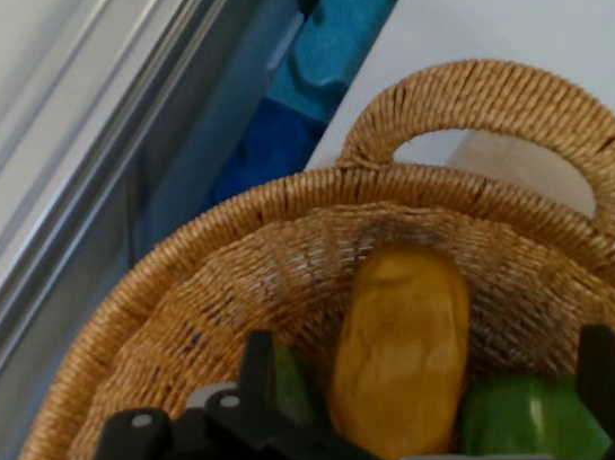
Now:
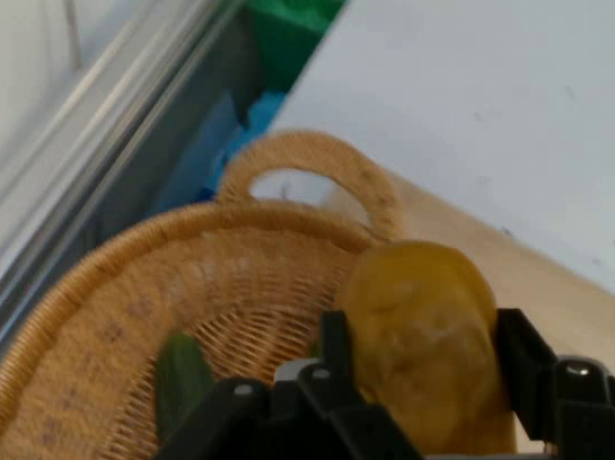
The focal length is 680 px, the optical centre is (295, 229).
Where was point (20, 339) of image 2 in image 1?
[64, 378]
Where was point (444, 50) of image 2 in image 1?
out of view
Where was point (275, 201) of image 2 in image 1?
[430, 166]
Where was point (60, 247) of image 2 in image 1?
[100, 188]
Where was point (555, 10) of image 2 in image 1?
out of view
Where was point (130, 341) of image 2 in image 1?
[209, 348]
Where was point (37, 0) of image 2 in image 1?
out of view
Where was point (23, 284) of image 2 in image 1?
[57, 239]
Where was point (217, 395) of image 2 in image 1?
on the gripper
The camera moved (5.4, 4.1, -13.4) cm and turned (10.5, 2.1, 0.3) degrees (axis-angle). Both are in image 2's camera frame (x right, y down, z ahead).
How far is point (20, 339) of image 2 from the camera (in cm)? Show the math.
In image 1: (64, 378)
Lens distortion: small
With the camera's turn undone = (64, 378) rotated by (-10.5, -2.1, -0.3) degrees = (22, 520)
Shift in y = 520 - 339 = 181 px
Pixels from centre = 520 - 229 = 291 px
Depth = (focal length * move down - pixels from centre * move ahead) / shift = (680 * 4.1 - 291 * (-13.4)) / 181 = (2788 - (-3899.4)) / 181 = 6687.4 / 181 = 36.9 cm
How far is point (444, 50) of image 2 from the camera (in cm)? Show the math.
In image 1: out of view, so can't triangulate
Depth by eye ~ 56.3 cm
